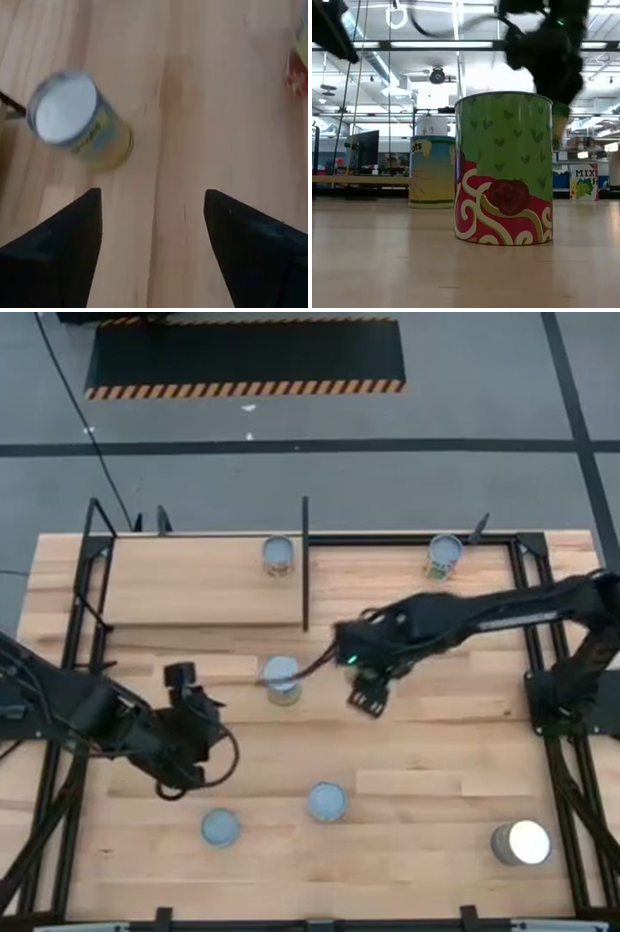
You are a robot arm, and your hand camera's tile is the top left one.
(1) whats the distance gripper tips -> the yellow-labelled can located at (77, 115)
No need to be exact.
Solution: Measured from the fingertips, the yellow-labelled can located at (77, 115) is 14 centimetres away.
